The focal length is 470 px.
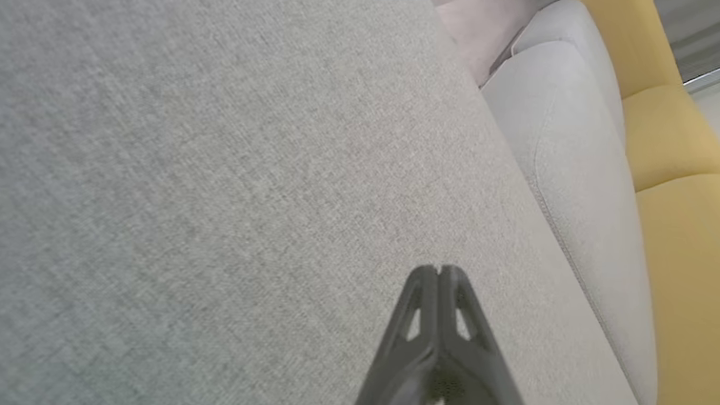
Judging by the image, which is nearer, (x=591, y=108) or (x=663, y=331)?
(x=663, y=331)

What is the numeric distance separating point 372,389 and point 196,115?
118mm

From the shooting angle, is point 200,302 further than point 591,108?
No

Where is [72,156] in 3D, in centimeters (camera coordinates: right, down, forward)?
(-7.2, -1.1, 12.9)

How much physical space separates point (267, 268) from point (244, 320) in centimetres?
1.9

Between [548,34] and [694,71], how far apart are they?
220.7cm

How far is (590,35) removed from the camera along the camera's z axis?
193.6cm

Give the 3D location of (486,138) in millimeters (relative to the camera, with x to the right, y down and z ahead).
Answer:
(98, -50, 356)

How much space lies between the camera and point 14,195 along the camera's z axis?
118 millimetres

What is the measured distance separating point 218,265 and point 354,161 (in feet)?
0.27

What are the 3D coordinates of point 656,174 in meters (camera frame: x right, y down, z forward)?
(1.080, -0.109, 1.565)

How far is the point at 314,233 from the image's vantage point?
0.18 metres

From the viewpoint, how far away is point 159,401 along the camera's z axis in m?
0.12

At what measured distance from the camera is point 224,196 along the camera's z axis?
0.15 meters

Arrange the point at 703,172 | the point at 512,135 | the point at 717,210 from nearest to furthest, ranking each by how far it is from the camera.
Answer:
the point at 512,135
the point at 717,210
the point at 703,172

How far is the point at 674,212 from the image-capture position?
1.30m

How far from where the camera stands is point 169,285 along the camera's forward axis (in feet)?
0.44

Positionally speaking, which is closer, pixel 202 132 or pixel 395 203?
pixel 202 132

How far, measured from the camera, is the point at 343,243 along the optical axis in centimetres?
18.5

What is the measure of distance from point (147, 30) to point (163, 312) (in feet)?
0.28

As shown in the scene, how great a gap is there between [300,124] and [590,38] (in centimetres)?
209.4

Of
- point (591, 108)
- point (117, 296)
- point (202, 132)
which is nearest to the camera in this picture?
point (117, 296)

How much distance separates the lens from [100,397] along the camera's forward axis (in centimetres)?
11.5
